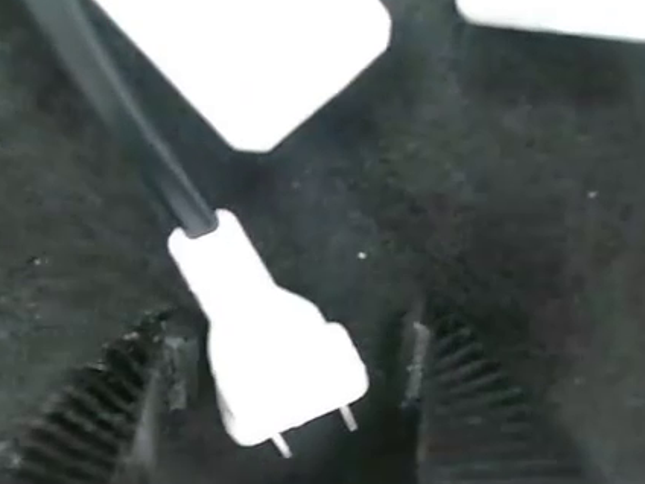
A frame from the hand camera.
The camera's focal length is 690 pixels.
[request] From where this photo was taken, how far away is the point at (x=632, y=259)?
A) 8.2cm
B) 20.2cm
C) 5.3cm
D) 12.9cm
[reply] D) 12.9cm
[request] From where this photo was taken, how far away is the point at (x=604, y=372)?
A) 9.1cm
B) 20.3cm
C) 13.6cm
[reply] C) 13.6cm
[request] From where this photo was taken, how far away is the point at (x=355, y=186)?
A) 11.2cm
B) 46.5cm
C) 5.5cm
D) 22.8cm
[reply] A) 11.2cm
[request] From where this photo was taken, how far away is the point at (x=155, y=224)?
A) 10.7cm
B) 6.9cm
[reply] A) 10.7cm
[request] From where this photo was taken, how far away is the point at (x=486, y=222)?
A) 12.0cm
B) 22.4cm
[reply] A) 12.0cm
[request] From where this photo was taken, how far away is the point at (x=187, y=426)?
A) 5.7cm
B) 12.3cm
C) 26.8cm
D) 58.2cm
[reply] B) 12.3cm
